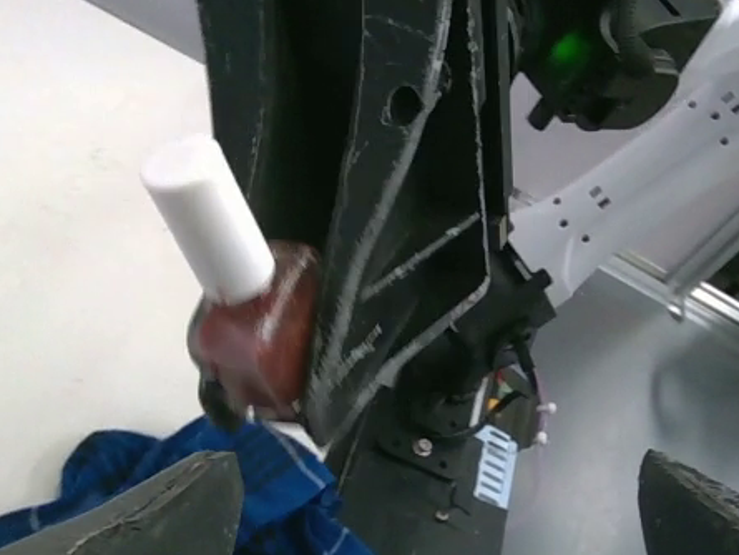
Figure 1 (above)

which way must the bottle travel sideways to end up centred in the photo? right
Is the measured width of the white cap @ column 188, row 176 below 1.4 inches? Yes
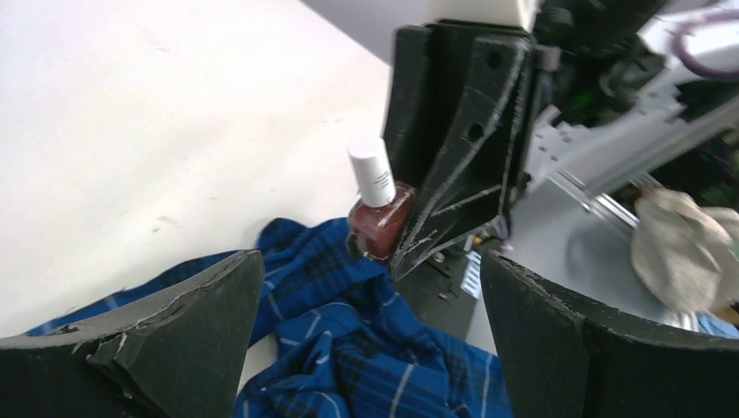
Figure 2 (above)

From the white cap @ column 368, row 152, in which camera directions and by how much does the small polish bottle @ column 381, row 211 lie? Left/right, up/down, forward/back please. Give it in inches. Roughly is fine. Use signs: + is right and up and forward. [0, -1, 1]
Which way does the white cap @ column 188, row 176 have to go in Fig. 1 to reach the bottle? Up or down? down
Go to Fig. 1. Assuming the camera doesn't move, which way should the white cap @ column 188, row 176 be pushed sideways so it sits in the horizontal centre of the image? right
